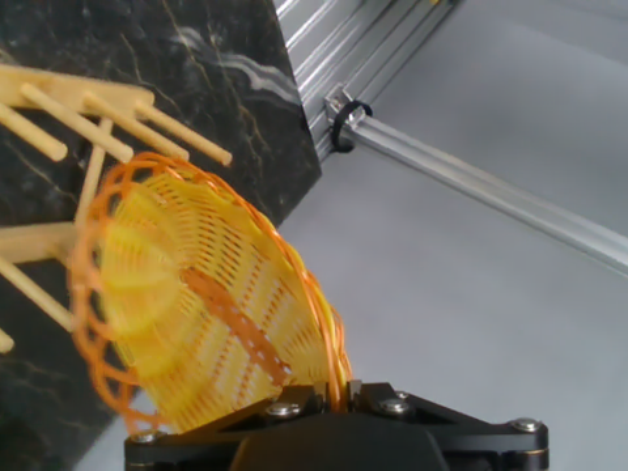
Relative to the camera, the point at (x=285, y=238) sits at a depth of 92.5 centimetres.
The segment joining the point at (x=377, y=250) and the point at (x=3, y=153) has a length of 58.4 centimetres.
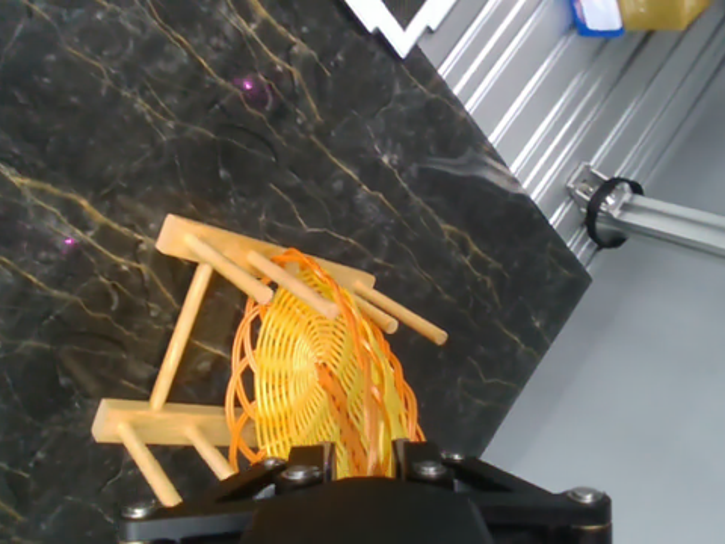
Relative to the camera, the point at (x=91, y=177) sits at a depth of 36.4 centimetres.
The segment joining the point at (x=561, y=396) and the point at (x=527, y=355) has a length of 19.6 centimetres.
